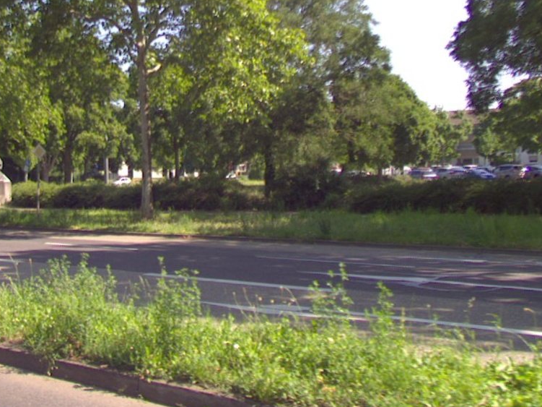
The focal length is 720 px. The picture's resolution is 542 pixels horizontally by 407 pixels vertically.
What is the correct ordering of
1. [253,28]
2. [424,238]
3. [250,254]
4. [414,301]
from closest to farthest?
[414,301] < [250,254] < [424,238] < [253,28]

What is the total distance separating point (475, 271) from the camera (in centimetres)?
1278

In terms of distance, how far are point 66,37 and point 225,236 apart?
13.2 m

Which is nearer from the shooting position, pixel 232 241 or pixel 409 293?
pixel 409 293

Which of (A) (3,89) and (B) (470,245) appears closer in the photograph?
(B) (470,245)

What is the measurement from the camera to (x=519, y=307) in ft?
30.2

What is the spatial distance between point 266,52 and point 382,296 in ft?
50.4

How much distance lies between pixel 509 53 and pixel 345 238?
9377 millimetres

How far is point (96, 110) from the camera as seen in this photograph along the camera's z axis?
165 ft

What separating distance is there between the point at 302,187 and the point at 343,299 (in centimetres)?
2106

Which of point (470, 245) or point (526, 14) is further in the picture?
point (526, 14)

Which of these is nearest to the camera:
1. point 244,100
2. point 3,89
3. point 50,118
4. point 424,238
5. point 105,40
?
point 424,238

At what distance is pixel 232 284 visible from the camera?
34.7 feet

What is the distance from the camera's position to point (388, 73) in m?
32.5

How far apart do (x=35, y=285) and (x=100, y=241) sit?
9.08 m

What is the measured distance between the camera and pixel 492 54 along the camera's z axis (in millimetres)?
24034

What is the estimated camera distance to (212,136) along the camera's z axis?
3148cm

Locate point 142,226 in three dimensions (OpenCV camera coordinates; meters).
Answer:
(-4.06, 0.72, 22.62)

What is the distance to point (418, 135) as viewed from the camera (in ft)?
197

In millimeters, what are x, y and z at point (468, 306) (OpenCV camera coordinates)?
(2184, 1147, 9119)

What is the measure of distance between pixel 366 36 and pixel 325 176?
5906mm

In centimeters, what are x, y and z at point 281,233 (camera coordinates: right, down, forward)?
(21, 74, 1917)

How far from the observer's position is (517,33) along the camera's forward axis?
22.7m
